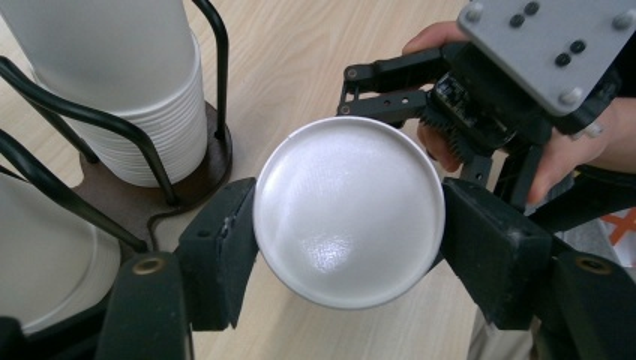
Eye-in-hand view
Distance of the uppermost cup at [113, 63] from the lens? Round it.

The depth is 13 centimeters.

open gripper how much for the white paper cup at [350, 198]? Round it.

Approximately 5 centimeters.

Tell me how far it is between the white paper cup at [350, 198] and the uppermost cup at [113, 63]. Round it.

It's about 11 centimeters.

